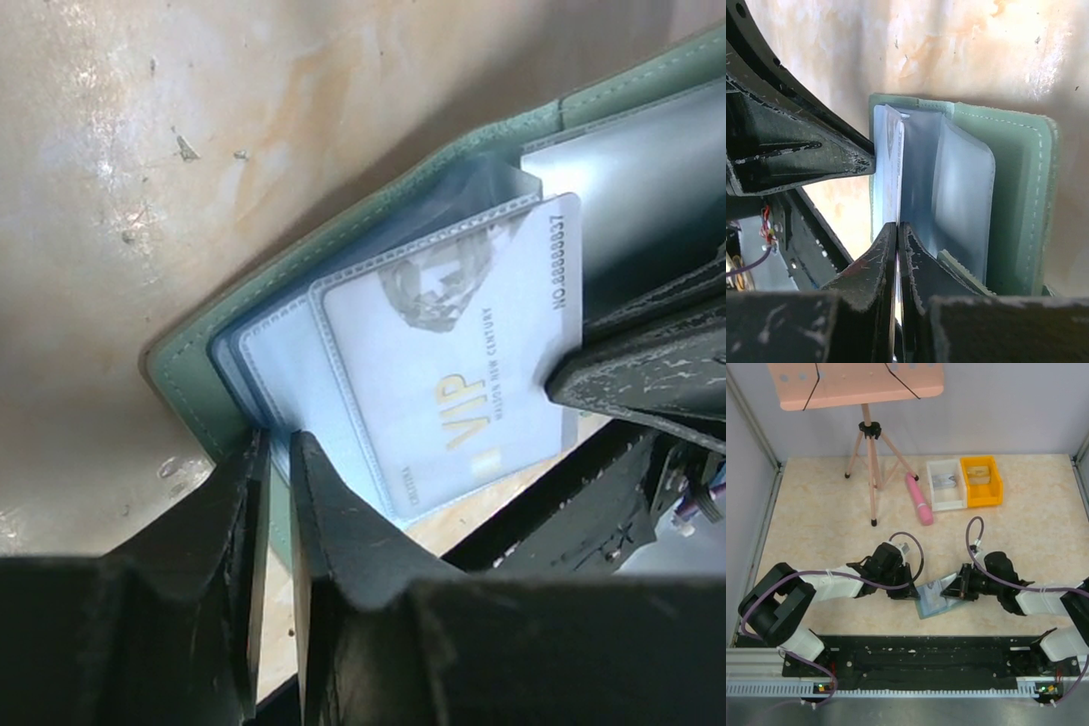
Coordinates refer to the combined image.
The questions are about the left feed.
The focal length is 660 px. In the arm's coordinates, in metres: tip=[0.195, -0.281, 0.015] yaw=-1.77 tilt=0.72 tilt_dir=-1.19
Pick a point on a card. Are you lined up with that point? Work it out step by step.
Card: at (445, 371)
Spot straight below the gripper: (271, 448)
Error right in the picture ~ 0.038 m
Error up in the picture ~ 0.014 m
Picture right, in the arm's axes = (cos(yaw), sin(yaw)) = (cos(-1.77), sin(-1.77)) = (-0.198, -0.980)
Picture up, in the arm's axes = (-sin(yaw), cos(yaw)) = (0.980, -0.198)
Move = error right * picture right + error up * picture up = 0.038 * (-0.198, -0.980) + 0.014 * (0.980, -0.198) = (0.006, -0.040) m
Goal = tip + move = (0.195, -0.281) + (0.006, -0.040) = (0.201, -0.321) m
Length of the move = sqrt(0.006**2 + (-0.040)**2) = 0.040 m
Lined up (within 0.02 m)? 0.040 >= 0.02, so no
